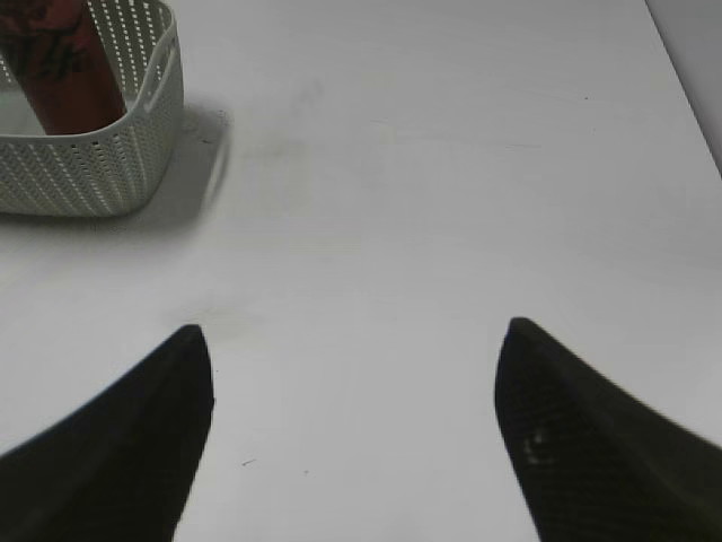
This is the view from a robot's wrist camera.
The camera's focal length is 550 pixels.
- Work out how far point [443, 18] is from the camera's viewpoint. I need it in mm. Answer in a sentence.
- From the lens, point [443, 18] is about 540 mm away.
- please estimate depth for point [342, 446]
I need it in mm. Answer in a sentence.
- The camera sees point [342, 446] at a depth of 304 mm.
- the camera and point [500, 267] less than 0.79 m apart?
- Yep.
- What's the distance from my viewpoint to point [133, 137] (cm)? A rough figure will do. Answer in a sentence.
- Point [133, 137] appears at a camera distance of 32 cm.
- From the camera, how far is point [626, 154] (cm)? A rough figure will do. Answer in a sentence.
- Seen from the camera, point [626, 154] lies at a depth of 44 cm.
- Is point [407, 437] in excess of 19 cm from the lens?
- Yep.
